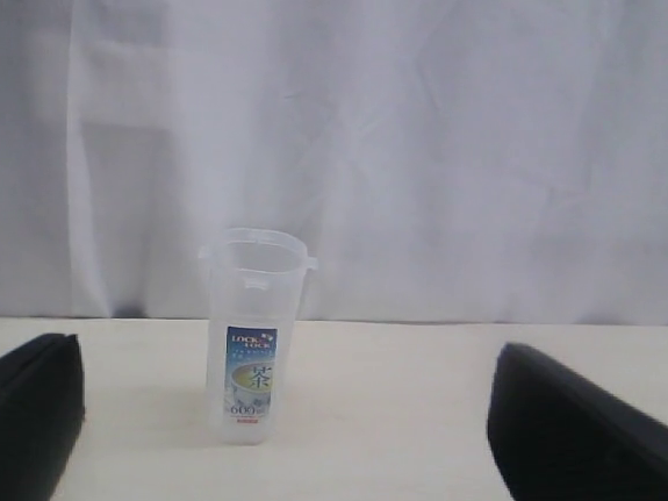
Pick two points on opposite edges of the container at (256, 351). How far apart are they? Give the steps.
Actual span ≈ 18.0 cm
Edges: (259, 229), (259, 442)
Span in pixels = 442 - 229 = 213 px
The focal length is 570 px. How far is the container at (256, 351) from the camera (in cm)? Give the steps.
Distance from the camera = focal length × actual span / span in pixels = 570 × 18.0 / 213 = 48.2 cm
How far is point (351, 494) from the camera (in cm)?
45.1
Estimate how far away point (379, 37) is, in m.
0.54
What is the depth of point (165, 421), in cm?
49.7
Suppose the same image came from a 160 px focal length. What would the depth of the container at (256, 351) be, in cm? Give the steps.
Distance from the camera = focal length × actual span / span in pixels = 160 × 18.0 / 213 = 13.5 cm
